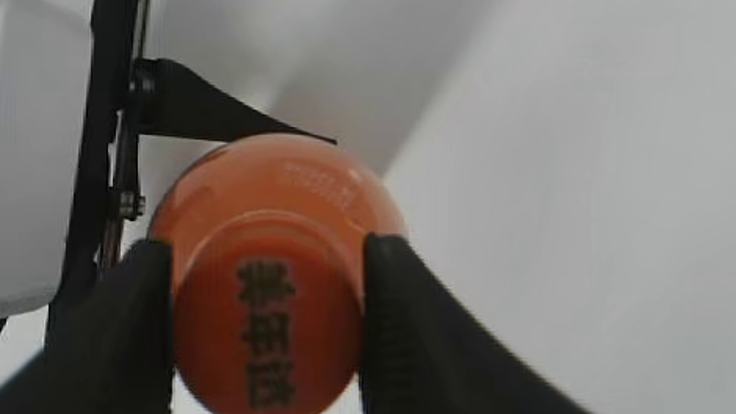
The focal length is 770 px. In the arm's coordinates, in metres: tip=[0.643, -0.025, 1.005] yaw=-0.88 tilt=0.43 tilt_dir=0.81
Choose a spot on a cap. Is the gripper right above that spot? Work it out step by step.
Cap: at (266, 319)
Spot straight below the gripper: (270, 300)
Offset right in the image ≈ -0.001 m
Offset up in the image ≈ -0.001 m
Image right, in the arm's axes = (cos(yaw), sin(yaw)) = (cos(-0.88), sin(-0.88)) = (0.637, -0.771)
Image up, in the arm's axes = (-sin(yaw), cos(yaw)) = (0.771, 0.637)
Move = offset right · image right + offset up · image up = -0.001 · (0.637, -0.771) + (-0.001) · (0.771, 0.637) = (-0.001, 0.000) m
Goal = tip + move = (0.643, -0.025) + (-0.001, 0.000) = (0.642, -0.025) m
Distance to move = √((-0.001)² + 0.000²) = 0.001 m
Lined up (within 0.02 m)? 0.001 < 0.02, so yes
